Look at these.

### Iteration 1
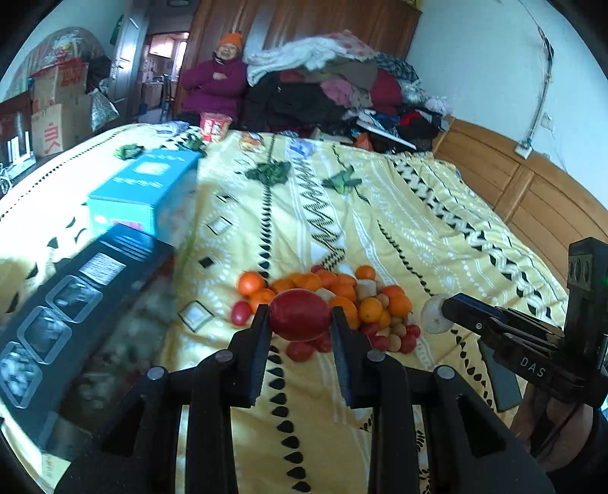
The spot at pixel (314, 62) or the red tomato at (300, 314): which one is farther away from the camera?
the spot at pixel (314, 62)
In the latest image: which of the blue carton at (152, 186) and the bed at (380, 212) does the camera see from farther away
the bed

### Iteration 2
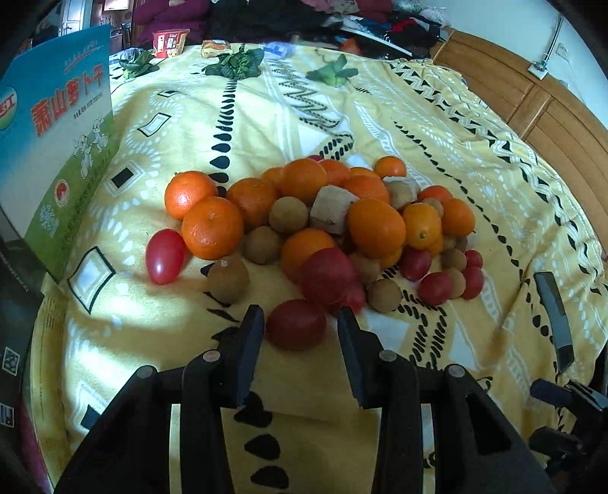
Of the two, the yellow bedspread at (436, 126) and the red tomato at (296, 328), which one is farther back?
the yellow bedspread

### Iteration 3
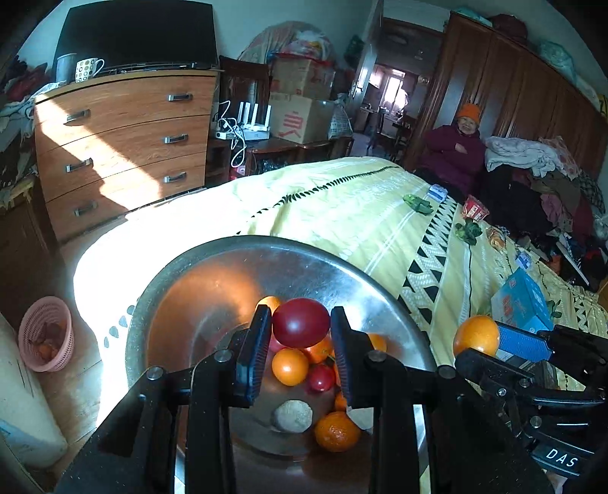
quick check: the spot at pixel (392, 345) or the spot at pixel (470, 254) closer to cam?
the spot at pixel (392, 345)
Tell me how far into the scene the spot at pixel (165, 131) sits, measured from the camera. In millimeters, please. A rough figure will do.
710 mm
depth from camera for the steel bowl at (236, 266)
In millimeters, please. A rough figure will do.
228 mm
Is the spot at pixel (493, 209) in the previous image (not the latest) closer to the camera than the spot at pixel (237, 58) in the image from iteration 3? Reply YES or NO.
YES
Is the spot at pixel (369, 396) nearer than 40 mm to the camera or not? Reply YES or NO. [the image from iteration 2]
NO
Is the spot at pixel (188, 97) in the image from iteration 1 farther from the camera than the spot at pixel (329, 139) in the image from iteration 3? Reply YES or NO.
NO
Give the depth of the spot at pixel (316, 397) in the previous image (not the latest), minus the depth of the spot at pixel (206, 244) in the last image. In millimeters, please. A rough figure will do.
-108 mm
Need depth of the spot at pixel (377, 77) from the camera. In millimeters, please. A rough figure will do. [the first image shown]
1186 mm
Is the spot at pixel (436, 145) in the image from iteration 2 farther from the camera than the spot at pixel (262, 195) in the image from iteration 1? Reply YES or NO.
NO
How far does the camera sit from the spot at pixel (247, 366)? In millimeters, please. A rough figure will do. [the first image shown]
73 mm
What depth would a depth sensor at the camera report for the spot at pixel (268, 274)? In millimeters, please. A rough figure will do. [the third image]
258 mm
